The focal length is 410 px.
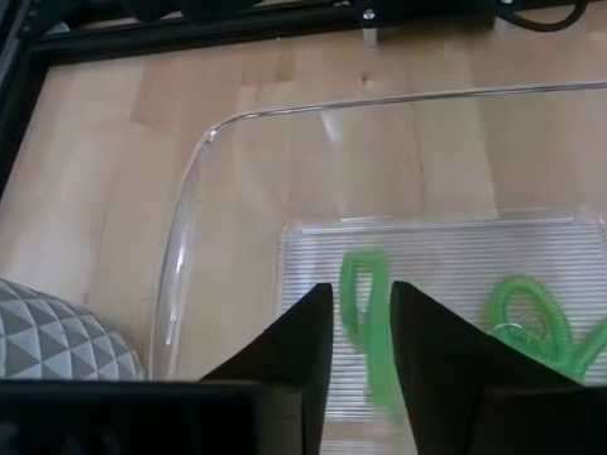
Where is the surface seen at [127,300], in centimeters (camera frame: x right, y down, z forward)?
(-12.0, 5.0, 28.6)

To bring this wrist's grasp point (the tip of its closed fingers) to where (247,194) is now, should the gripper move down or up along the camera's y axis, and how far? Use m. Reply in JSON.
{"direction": "up", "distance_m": 0.045}

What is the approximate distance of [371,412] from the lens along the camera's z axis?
0.740 feet

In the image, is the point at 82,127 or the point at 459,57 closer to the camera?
the point at 459,57

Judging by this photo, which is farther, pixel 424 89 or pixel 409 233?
pixel 424 89

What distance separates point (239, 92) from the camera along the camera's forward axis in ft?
1.14

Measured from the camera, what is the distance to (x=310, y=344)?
6.9cm

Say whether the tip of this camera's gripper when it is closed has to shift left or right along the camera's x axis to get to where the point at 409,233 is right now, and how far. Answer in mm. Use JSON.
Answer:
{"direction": "right", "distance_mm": 53}

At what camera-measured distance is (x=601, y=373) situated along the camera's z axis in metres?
0.21

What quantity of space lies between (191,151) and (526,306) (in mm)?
263

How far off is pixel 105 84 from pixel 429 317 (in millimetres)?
396

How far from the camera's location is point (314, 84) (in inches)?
13.22

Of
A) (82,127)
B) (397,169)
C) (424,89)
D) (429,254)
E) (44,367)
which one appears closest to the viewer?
(44,367)

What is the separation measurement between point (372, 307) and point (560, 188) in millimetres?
147

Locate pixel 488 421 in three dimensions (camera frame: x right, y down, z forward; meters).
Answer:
(0.025, 0.026, 0.053)

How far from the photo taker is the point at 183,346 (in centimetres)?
26.4

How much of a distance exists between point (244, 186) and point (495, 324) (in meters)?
0.19

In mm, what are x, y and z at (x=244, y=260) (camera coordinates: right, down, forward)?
(-39, 23, 281)

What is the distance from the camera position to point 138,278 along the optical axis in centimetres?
29.2

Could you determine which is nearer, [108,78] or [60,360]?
[60,360]

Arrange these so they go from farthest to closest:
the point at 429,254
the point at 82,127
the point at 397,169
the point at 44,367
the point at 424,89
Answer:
the point at 82,127
the point at 424,89
the point at 397,169
the point at 429,254
the point at 44,367

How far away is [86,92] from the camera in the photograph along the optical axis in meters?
0.38

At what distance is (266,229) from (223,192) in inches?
1.88

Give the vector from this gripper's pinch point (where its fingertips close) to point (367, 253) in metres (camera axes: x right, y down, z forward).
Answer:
(0.026, -0.003, 0.156)

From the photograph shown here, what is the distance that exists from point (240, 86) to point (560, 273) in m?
0.28

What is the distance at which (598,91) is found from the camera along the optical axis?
28.3 cm

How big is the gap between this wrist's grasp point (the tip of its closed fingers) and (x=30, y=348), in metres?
0.15
